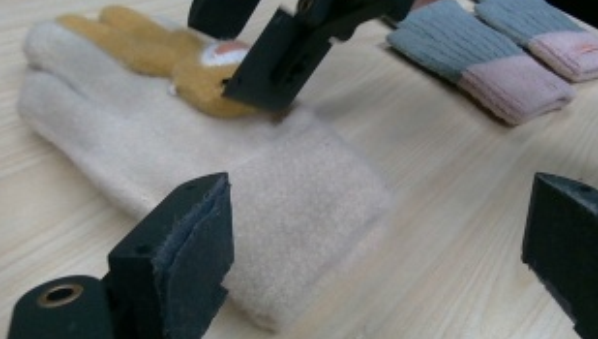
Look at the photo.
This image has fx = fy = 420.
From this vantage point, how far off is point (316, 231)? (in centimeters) It's about 16.8 cm away.
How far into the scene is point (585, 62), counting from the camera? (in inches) 12.4 in.
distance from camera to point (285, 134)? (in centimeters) That's 18.7 cm.
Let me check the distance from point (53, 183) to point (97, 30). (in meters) Roughly 0.079 m in a straight line.
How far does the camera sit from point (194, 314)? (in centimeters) Around 8.0 cm.
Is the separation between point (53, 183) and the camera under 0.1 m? No
